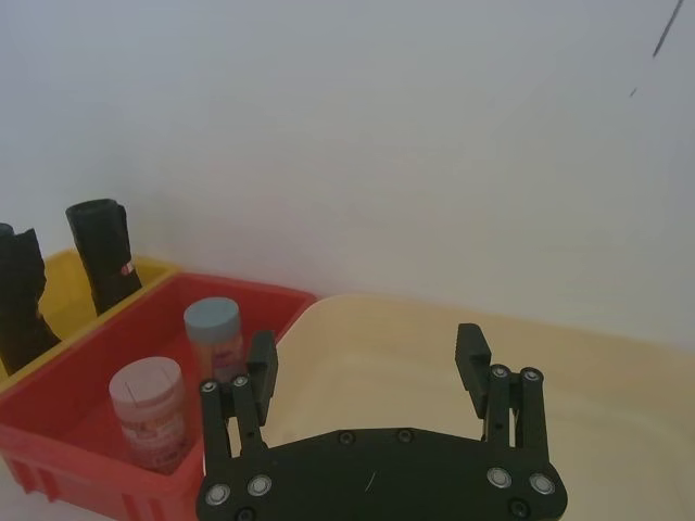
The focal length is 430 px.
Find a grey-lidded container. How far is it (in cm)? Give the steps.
Location: (213, 319)
Edge pixels: (192, 343), (241, 336)
Size in pixels = sqrt((241 - 192)**2 + (343 - 336)**2) = 49 px
Physical size ~ 4.3 cm
Distance = focal length * physical size / size in pixels = 430 * 4.3 / 49 = 37.7 cm
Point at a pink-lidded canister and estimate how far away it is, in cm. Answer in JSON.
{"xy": [148, 393], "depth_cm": 30.0}
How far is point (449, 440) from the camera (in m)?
0.115
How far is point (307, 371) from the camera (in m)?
0.416
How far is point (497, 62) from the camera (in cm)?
31.8
